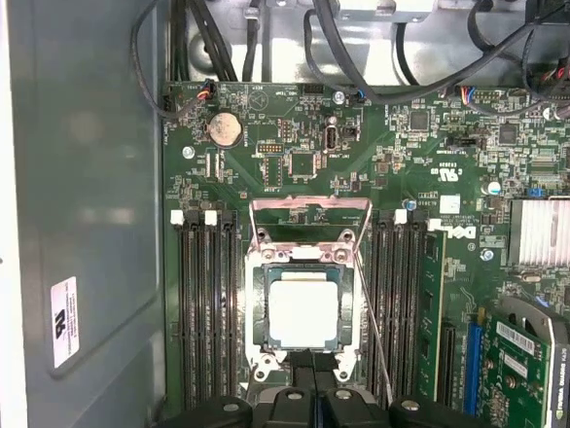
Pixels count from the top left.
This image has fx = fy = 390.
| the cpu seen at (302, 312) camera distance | 25 centimetres |
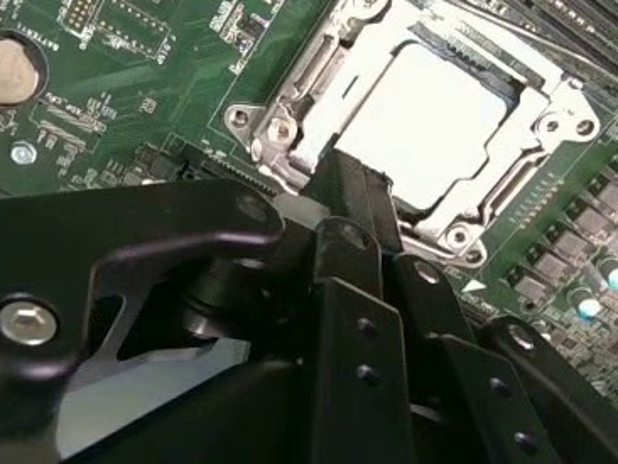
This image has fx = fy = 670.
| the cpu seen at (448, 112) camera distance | 20 centimetres |
